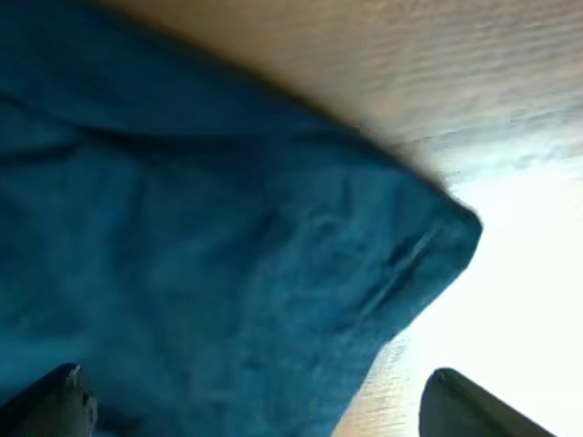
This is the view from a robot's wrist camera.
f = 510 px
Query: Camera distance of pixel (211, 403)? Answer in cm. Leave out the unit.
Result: 16.3
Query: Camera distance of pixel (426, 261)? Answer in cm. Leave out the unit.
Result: 15.0
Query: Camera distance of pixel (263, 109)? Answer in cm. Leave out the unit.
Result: 13.1
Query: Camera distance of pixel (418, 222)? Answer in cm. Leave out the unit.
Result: 14.5
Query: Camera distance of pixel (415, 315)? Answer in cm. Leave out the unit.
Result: 15.8
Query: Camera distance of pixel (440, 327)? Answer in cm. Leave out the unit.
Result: 16.2
